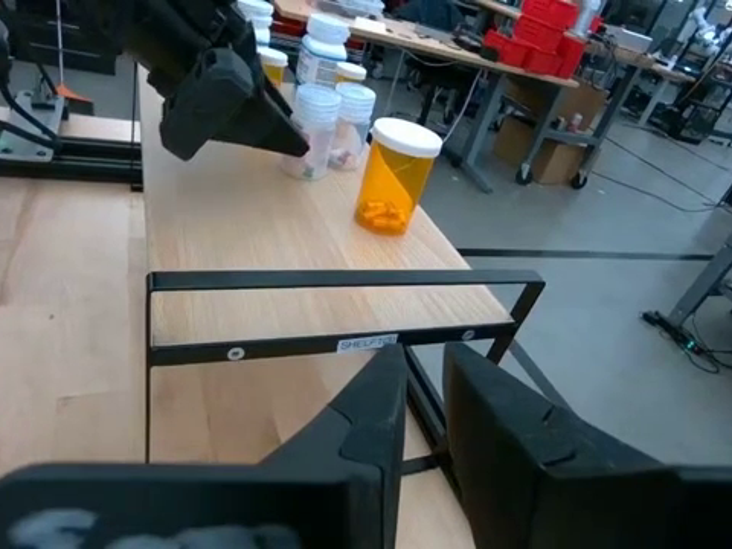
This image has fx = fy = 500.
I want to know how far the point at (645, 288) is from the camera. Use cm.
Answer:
The point at (645, 288) sits about 262.7 centimetres away.
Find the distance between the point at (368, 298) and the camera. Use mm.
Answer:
I'd estimate 274 millimetres.
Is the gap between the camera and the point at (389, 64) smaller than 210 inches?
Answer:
Yes.
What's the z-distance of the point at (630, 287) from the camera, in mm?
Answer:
The depth is 2594 millimetres.
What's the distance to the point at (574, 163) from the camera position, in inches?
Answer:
Looks like 139.6 inches.
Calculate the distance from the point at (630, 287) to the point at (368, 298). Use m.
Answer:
Looks like 2.714 metres.
